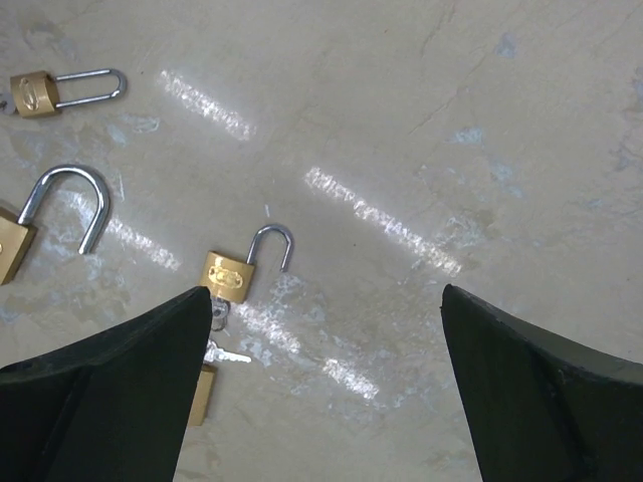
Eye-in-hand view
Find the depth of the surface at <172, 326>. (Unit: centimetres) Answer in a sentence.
The z-distance from the camera to the surface at <172, 326> is 11.2 cm.
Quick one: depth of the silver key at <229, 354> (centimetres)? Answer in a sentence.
The range from the camera to the silver key at <229, 354> is 31.1 cm.
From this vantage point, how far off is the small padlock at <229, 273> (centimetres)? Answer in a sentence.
Looking through the camera, the small padlock at <229, 273> is about 29.4 cm away.
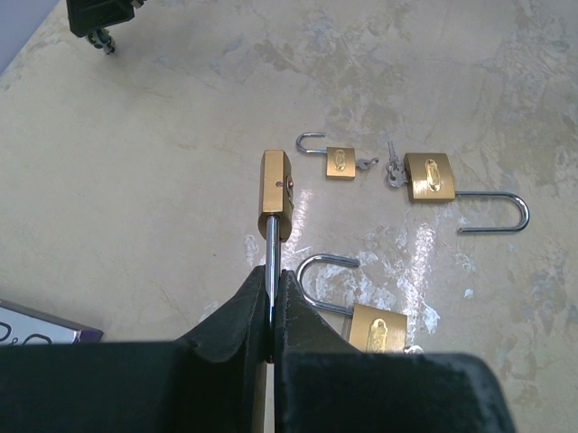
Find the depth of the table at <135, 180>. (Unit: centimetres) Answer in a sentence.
The z-distance from the camera to the table at <135, 180> is 38.4 cm.
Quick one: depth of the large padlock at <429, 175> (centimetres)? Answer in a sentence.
The range from the camera to the large padlock at <429, 175> is 37.4 cm.
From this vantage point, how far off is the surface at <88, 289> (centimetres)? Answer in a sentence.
Looking through the camera, the surface at <88, 289> is about 34.0 cm away.
